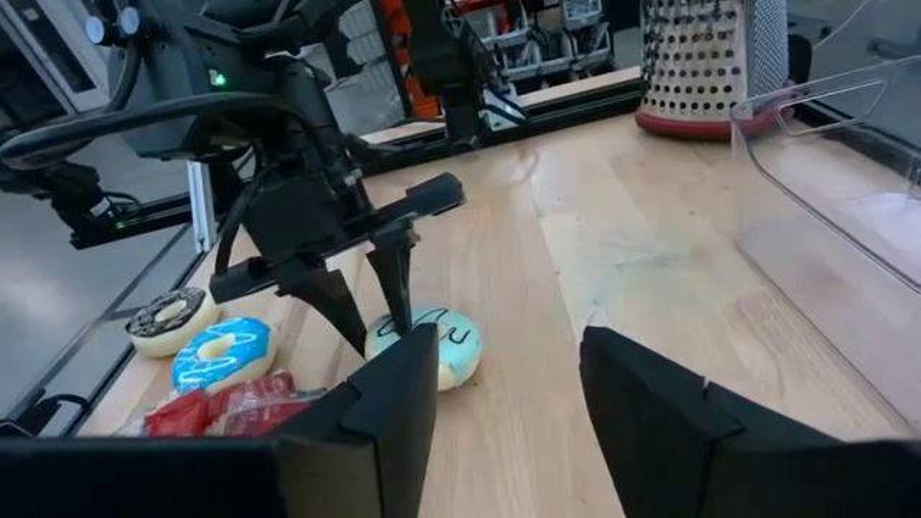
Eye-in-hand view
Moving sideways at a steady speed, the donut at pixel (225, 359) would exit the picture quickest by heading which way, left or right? left
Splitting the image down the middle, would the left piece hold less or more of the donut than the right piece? more
